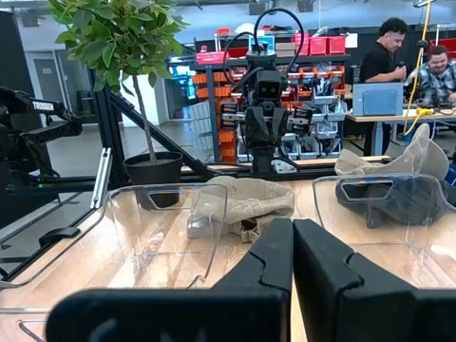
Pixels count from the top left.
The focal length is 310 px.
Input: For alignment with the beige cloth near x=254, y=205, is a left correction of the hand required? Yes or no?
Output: Yes.
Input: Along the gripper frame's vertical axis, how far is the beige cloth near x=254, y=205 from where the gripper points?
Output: 6.3 inches down.
